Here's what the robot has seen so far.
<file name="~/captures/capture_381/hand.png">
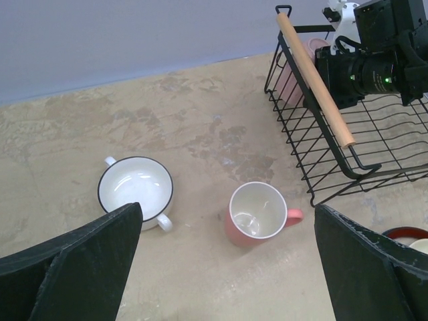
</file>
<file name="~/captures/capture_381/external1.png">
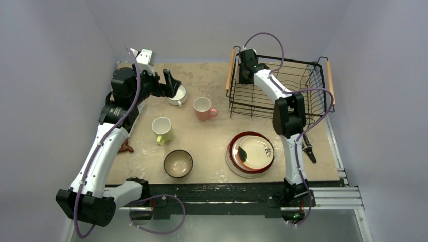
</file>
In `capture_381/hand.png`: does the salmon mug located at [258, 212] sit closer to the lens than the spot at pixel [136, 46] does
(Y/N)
Y

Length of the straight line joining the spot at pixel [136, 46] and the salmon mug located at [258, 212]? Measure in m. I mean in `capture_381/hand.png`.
roughly 0.385 m

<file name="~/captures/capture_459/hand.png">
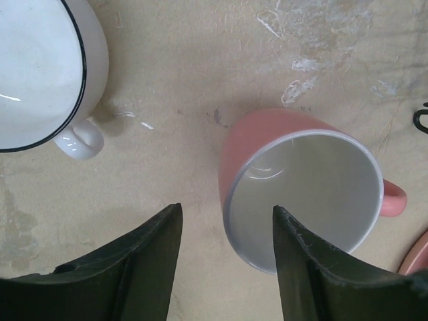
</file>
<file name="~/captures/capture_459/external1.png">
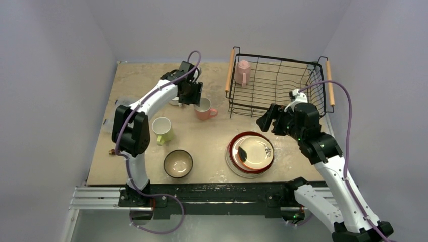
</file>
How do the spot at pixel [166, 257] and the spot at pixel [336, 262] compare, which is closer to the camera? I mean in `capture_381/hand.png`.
the spot at pixel [336, 262]

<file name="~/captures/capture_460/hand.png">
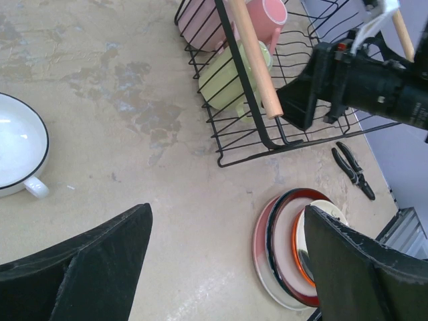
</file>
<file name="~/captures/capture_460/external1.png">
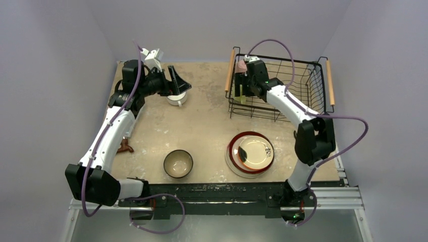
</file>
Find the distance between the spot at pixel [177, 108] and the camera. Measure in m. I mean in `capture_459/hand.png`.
roughly 0.220 m

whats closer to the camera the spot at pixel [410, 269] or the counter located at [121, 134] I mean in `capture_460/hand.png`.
the spot at pixel [410, 269]

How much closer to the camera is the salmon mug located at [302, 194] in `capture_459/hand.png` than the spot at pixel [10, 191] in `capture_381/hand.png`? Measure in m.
0.264 m

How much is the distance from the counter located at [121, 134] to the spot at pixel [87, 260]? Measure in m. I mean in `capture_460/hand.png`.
roughly 0.361 m

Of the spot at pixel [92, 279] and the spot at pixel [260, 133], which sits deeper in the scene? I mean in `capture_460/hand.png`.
the spot at pixel [260, 133]

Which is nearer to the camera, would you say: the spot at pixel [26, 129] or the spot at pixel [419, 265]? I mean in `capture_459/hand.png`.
the spot at pixel [26, 129]

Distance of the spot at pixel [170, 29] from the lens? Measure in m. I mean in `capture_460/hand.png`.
roughly 0.523 m

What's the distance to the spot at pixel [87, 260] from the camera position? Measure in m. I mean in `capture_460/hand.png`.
roughly 0.089 m

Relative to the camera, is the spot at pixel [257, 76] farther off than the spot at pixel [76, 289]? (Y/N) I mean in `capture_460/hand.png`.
Y

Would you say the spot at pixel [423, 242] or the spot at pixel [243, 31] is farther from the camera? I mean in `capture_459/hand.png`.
the spot at pixel [423, 242]

